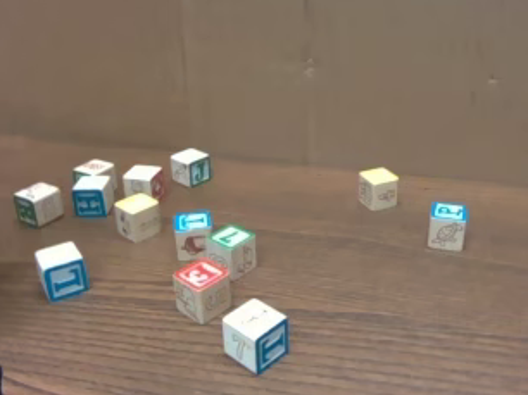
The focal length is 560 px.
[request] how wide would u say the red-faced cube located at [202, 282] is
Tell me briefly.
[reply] Around 37 mm, I'd say.
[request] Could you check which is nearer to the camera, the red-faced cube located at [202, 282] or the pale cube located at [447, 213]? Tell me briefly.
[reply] The red-faced cube.
